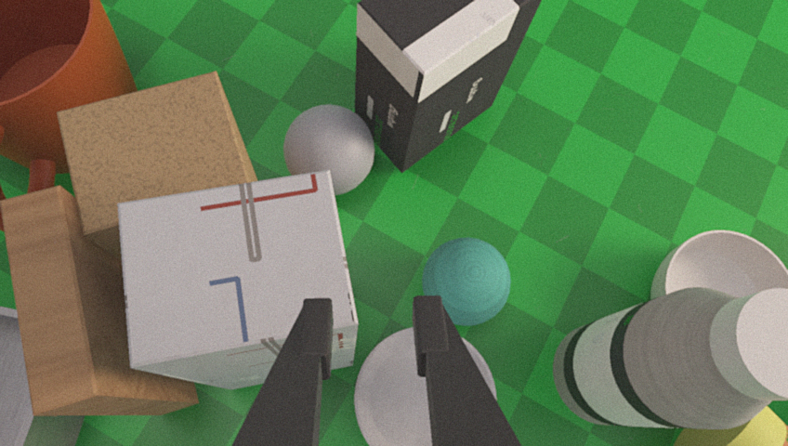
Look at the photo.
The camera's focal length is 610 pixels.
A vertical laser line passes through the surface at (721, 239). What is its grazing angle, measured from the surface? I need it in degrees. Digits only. 5
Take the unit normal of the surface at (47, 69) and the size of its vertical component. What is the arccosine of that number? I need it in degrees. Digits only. 0
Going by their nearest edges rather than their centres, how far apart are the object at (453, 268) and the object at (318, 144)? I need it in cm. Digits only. 5
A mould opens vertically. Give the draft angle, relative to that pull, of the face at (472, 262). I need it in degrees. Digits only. 78
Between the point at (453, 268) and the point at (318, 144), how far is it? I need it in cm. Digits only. 8
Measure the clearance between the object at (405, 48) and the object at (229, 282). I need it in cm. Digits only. 6
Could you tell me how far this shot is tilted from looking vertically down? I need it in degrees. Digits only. 18
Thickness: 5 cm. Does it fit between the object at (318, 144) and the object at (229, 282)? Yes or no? No.
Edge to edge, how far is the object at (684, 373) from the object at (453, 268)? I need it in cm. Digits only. 3
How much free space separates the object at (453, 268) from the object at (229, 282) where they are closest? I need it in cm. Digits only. 4
